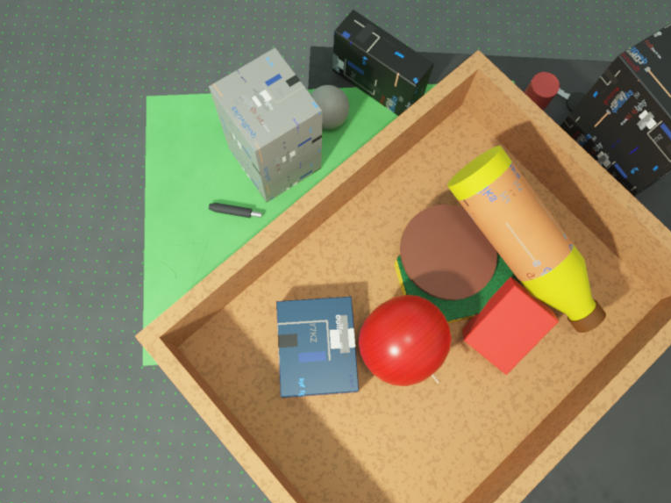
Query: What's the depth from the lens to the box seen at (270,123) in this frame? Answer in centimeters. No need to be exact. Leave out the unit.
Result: 51
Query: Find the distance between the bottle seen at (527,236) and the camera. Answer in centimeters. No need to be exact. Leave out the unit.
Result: 53
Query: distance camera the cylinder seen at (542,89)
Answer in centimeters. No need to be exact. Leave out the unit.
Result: 64
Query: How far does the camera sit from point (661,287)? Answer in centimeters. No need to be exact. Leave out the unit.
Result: 60
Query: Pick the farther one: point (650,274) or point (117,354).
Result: point (117,354)
